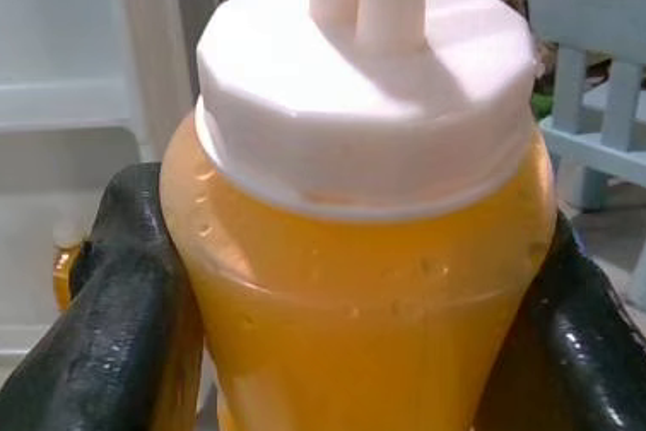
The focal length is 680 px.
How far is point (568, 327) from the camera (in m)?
0.064
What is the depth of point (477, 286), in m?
0.066
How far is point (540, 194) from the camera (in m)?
0.071
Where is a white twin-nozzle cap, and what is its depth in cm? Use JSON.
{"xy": [368, 79], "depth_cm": 6.2}
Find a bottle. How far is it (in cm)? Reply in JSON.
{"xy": [361, 209], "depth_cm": 6.2}
